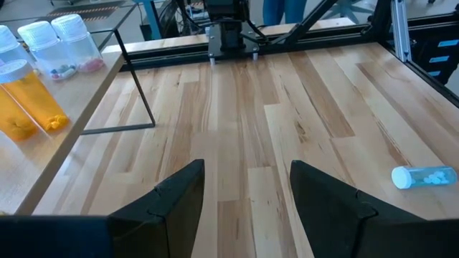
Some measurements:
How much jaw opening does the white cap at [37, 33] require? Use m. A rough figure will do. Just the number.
0.03

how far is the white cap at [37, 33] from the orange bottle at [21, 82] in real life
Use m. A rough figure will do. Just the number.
0.11

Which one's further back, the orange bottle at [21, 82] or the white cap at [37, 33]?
white cap

